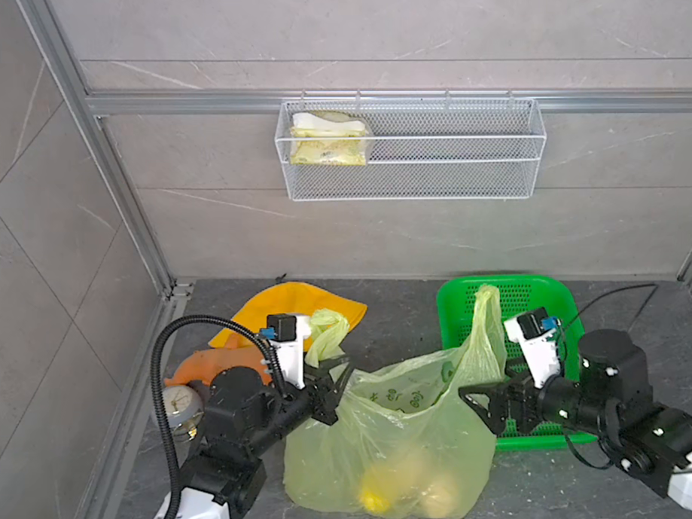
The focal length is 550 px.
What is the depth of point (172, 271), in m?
1.252
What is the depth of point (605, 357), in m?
0.576
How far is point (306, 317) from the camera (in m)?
0.668
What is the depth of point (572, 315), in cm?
105.9
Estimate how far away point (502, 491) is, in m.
0.921
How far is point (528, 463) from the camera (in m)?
0.954
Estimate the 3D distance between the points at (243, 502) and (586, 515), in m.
0.575
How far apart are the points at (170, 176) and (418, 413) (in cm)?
70.4
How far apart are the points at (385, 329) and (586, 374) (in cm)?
59.7
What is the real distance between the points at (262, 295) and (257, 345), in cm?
54.2
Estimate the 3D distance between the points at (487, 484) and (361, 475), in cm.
19.2
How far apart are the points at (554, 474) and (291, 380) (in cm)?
51.0
